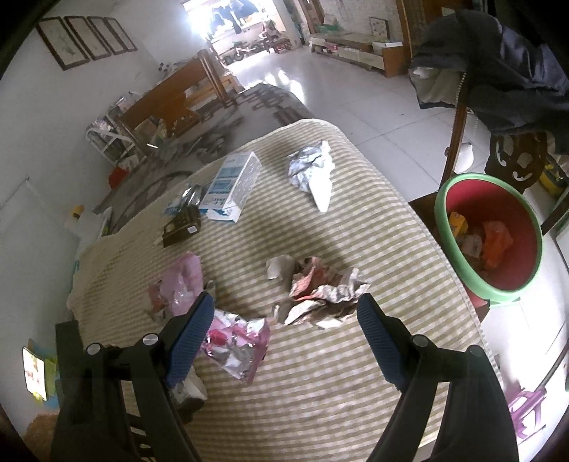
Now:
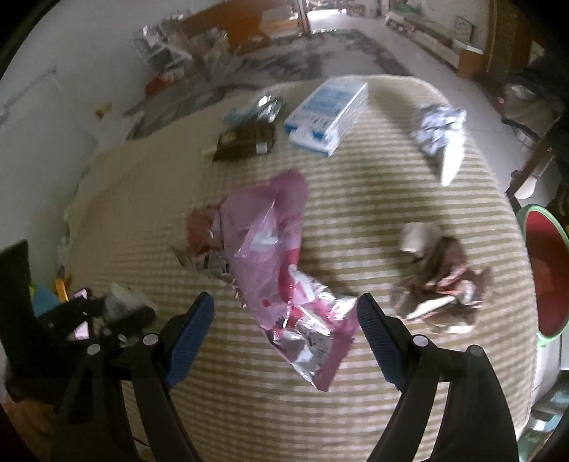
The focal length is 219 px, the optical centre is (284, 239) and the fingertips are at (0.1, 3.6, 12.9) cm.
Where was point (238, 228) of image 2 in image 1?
[170, 290]
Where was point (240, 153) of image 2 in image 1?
[180, 236]
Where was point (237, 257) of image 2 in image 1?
[175, 308]
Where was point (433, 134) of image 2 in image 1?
[297, 178]
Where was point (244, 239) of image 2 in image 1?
[174, 296]
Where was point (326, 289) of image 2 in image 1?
[238, 316]
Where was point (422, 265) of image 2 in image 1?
[285, 285]
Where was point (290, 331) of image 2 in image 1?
[219, 347]
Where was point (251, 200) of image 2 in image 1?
[172, 273]
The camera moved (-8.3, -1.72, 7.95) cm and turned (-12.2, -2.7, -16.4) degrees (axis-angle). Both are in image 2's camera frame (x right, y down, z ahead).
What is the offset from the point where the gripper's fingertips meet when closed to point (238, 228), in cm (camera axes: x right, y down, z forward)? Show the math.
Match in image 1: (170, 290)
Lens distortion: too large to triangulate
Estimated depth ≈ 12.3 cm
Right of the camera = (x − centre x) × depth ÷ focal length = (238 − 284) × 12.3 ÷ 219 = -2.6 cm
Down from the camera = (y − centre y) × depth ÷ focal length = (228 − 239) × 12.3 ÷ 219 = -0.6 cm
From the fingertips = (right, down, depth) − fingertips = (-2.6, -0.6, 12.3) − (0.1, 3.6, 12.9) = (-2.7, -4.2, -0.6) cm
Between the fingers? no
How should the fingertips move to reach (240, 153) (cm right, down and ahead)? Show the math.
Match in image 1: (180, 236)
Lens distortion: too large to triangulate
Estimated depth ≈ 23.2 cm
Right of the camera ≈ -5.0 cm
Down from the camera ≈ -9.8 cm
From the fingertips = (right, down, depth) − fingertips = (-5.0, -9.8, 23.2) − (0.1, 3.6, 12.9) = (-5.1, -13.4, 10.3) cm
Between the fingers? no
